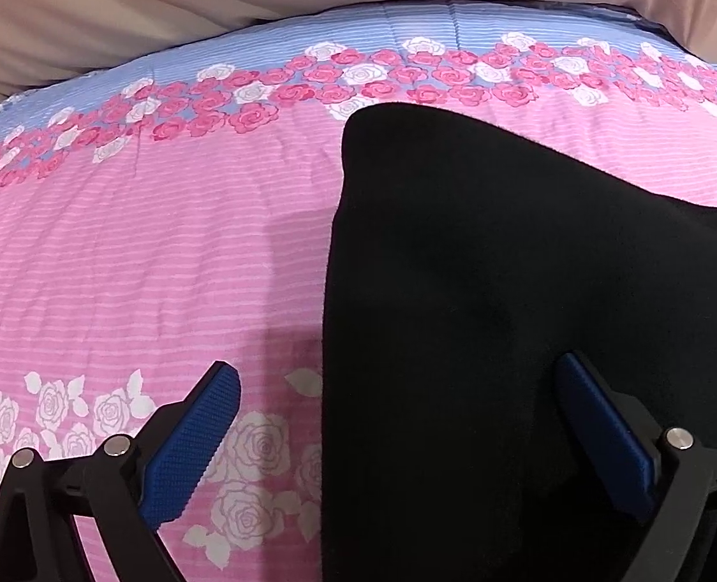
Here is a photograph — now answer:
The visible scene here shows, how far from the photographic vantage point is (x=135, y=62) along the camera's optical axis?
355 mm

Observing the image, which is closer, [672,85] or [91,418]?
[91,418]

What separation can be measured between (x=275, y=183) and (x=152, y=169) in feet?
0.326

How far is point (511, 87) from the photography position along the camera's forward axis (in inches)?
10.11

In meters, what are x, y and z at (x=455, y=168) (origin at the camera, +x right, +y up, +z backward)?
(0.031, 0.040, -0.120)

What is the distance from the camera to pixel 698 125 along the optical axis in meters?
0.228

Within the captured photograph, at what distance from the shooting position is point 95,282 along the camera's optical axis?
0.178m

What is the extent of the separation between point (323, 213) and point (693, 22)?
53.0 cm

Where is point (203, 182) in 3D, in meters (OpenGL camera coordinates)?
(-0.094, 0.063, -0.216)

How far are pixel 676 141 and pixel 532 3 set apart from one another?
26.0 centimetres

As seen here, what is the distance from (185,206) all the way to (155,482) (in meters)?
0.171

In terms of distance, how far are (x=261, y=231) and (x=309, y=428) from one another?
0.330 ft

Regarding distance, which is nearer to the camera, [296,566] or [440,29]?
[296,566]

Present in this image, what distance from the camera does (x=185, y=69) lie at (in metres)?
0.322

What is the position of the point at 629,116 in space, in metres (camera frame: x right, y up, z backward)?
(0.214, 0.134, -0.233)

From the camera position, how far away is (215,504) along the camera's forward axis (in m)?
0.120

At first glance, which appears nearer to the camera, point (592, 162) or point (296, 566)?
point (296, 566)

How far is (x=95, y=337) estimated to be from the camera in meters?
0.160

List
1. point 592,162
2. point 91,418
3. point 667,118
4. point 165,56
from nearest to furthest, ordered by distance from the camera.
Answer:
1. point 91,418
2. point 592,162
3. point 667,118
4. point 165,56

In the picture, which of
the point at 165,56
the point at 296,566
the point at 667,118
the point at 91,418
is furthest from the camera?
the point at 165,56

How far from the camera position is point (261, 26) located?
0.351m

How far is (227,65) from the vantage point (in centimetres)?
31.5

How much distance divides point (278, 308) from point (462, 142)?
9.9 centimetres
